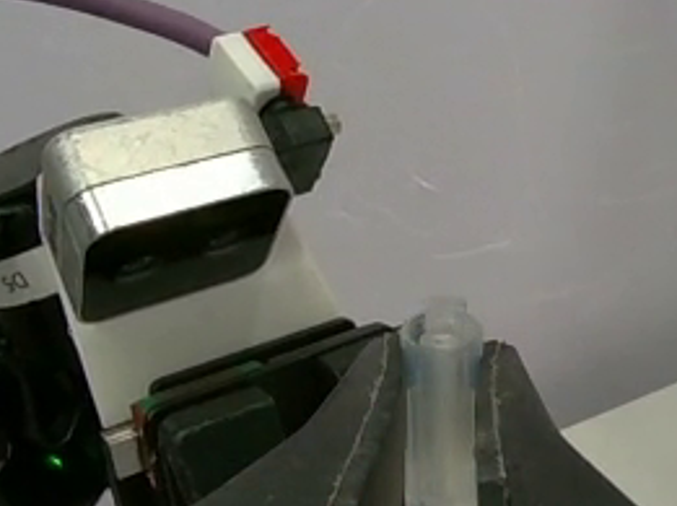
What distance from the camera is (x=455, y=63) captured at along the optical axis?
68.7 cm

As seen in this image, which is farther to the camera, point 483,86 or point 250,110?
point 483,86

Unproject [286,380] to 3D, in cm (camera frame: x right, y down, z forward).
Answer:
(-1.0, 2.7, 22.1)

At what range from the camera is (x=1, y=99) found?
664mm

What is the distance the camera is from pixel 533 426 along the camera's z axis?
0.108 metres

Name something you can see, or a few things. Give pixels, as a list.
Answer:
- clear cap [439, 359]

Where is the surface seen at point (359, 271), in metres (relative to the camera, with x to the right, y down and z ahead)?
(0.017, 0.013, 0.739)

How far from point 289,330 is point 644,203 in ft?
1.835

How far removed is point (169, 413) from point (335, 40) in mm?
494

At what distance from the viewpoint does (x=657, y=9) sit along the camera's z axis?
0.683 metres

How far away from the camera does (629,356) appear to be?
0.786m

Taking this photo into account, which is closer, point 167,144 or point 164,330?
point 167,144

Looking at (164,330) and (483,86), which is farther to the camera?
(483,86)

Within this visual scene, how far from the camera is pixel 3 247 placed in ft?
0.898

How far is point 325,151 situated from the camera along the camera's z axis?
21.7 centimetres

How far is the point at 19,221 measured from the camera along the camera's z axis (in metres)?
0.270

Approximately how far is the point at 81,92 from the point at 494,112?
270mm
